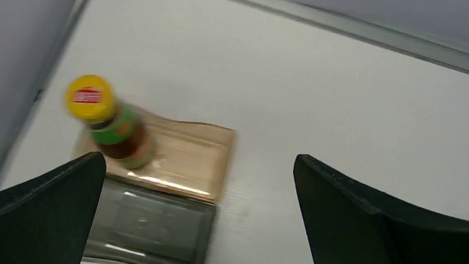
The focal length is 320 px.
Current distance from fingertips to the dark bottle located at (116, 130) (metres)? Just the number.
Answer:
0.125
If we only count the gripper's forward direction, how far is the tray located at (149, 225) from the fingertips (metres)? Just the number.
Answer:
0.064
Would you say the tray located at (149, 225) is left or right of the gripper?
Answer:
left
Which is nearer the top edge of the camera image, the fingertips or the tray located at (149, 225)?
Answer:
the fingertips
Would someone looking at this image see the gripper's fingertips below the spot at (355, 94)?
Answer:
yes
